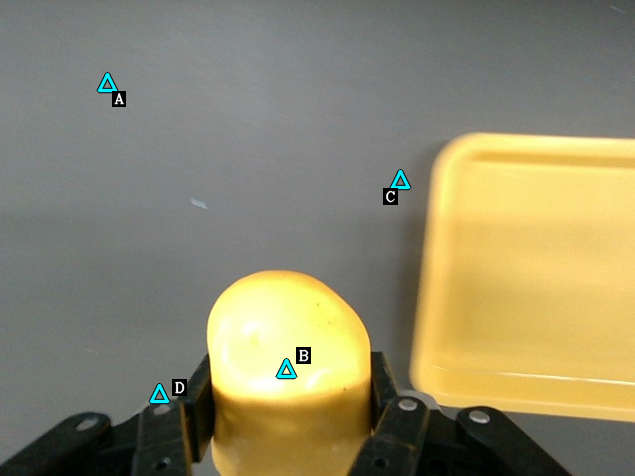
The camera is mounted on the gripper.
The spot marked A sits 35.7 cm from the camera.
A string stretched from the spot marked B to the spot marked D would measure 37.7 cm.
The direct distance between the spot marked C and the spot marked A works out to 28.8 cm.
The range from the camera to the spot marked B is 12.6 cm.
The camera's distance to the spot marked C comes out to 35.6 cm.
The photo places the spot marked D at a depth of 43.5 cm.
